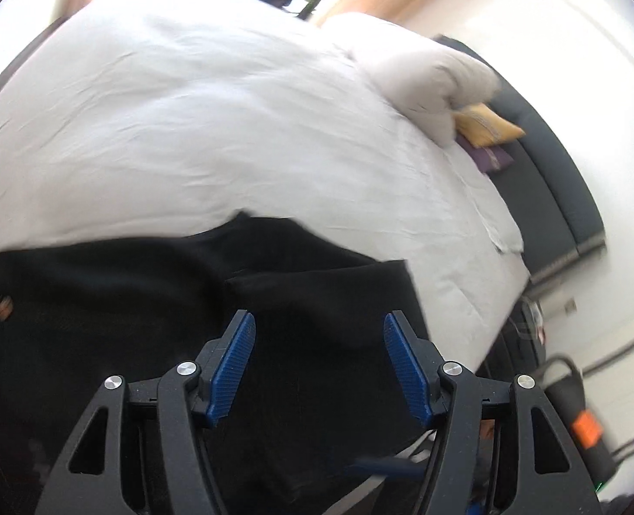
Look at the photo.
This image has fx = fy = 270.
Give me the depth of the dark headboard at x=544, y=176. Roughly is fine. Spell it out. One thousand one hundred seventy-eight millimetres.
Give me the depth of the purple cushion at x=492, y=155. Roughly is fine. Spell it out. One thousand two hundred thirty-nine millimetres.
Give me the depth of the yellow cushion at x=487, y=124. Roughly is fine. Spell it out. One thousand one hundred seventy-eight millimetres.
